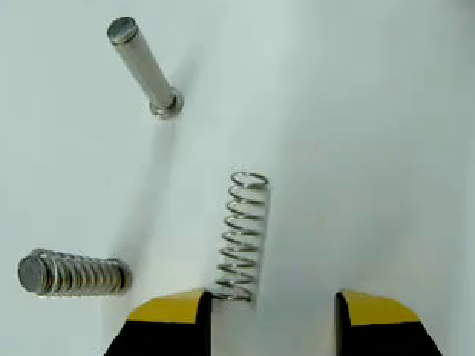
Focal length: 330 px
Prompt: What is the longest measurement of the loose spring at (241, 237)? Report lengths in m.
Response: 0.053 meters

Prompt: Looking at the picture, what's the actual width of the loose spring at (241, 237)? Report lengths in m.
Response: 0.017 meters

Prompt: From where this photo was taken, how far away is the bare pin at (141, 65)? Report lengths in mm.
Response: 116 millimeters

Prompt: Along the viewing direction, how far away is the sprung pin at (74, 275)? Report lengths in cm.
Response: 8.4 centimeters

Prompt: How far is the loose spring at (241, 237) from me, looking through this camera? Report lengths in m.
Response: 0.131 meters

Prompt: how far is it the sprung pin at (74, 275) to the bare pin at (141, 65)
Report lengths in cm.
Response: 8.0 centimeters

